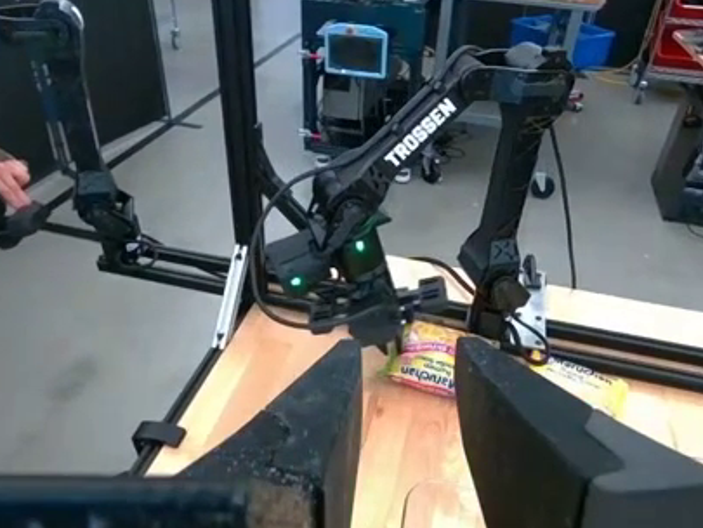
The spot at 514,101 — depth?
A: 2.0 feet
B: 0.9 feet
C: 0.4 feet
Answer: A
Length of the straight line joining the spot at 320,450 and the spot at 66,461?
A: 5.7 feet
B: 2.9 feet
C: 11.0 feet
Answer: A
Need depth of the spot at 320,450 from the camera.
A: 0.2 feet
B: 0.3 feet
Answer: A
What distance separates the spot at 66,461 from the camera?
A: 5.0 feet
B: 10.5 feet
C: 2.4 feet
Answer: A
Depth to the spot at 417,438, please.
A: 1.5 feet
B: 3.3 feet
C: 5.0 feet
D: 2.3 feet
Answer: D
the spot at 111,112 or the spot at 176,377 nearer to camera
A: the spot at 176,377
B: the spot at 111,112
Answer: A
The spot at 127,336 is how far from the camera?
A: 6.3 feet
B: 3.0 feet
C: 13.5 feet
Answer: A
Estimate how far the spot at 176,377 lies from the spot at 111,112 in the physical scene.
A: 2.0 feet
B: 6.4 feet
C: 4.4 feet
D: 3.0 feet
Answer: B
